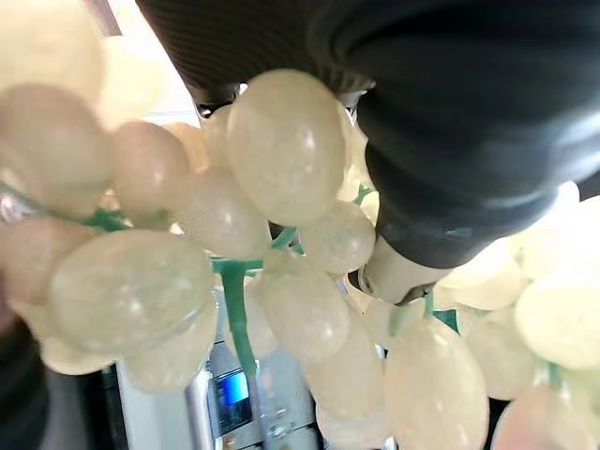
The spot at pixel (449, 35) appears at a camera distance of 4.4 cm.
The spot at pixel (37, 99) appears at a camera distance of 6.2 cm.
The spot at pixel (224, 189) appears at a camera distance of 7.7 cm.
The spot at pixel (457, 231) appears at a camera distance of 6.6 cm.
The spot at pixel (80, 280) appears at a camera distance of 7.0 cm.
